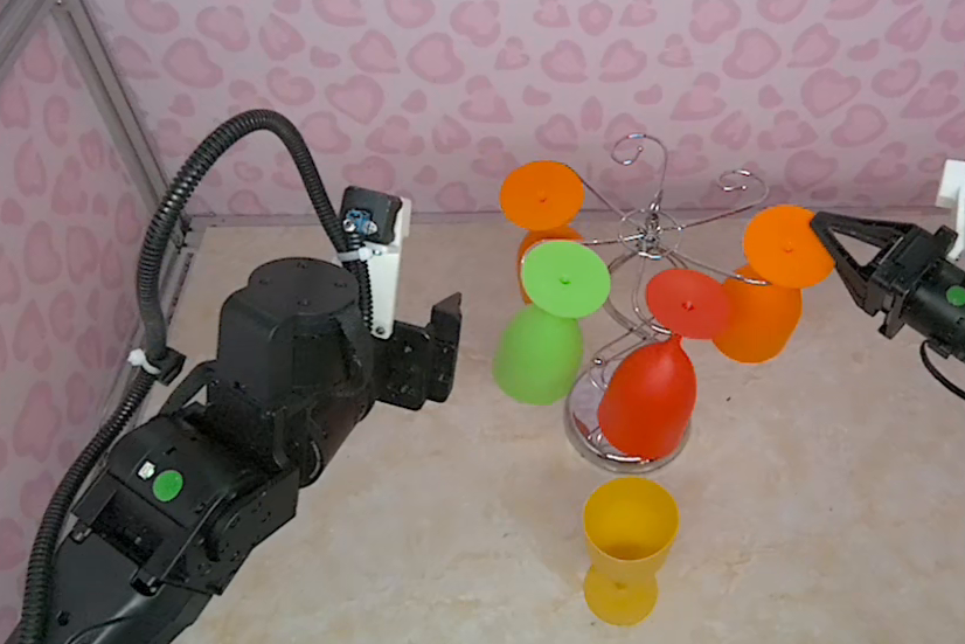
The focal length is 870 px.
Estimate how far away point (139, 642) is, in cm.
41.5
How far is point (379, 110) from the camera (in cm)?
113.1
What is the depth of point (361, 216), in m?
0.52
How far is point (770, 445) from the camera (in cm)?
100.2
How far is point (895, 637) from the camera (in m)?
0.87
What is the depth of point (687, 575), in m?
0.90
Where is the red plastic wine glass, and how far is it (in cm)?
(645, 404), 77.1 cm
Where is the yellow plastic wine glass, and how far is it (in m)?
(630, 533), 0.850 m
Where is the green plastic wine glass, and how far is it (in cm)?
(536, 346), 79.4 cm
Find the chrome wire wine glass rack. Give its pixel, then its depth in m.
(648, 244), 0.774 m
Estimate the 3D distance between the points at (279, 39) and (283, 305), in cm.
70.5
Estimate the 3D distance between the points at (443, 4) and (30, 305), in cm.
56.9
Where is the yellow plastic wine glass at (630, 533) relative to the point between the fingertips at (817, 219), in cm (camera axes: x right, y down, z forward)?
-14.1, 29.5, 13.2
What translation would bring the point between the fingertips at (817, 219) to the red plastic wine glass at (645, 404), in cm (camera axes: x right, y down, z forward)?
-13.5, 15.9, 5.3
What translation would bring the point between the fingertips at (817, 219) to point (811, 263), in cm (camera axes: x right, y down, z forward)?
-0.9, 3.7, -1.5
